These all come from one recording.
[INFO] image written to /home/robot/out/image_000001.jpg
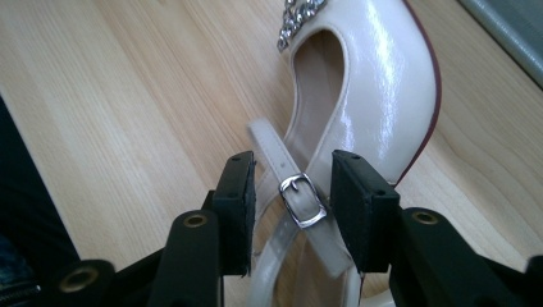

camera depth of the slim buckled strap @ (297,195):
9.3cm
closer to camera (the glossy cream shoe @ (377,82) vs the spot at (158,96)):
The glossy cream shoe @ (377,82)
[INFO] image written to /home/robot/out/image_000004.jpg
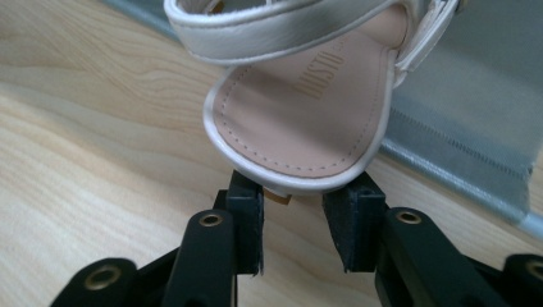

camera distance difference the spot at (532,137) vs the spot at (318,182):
8.6cm
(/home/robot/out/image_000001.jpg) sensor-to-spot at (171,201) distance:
16.9cm
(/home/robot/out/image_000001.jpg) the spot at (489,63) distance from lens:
19.2cm
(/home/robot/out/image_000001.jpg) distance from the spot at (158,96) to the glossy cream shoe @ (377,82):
14.1cm
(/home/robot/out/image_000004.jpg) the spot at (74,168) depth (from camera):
16.3cm
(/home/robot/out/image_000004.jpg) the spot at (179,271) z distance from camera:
5.5cm
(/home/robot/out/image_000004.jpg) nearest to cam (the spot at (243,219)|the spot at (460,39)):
The spot at (243,219)
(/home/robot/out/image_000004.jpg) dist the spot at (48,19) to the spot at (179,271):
22.9cm
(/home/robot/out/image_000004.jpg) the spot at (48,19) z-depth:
19.4cm
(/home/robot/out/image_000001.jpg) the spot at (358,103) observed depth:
10.5cm
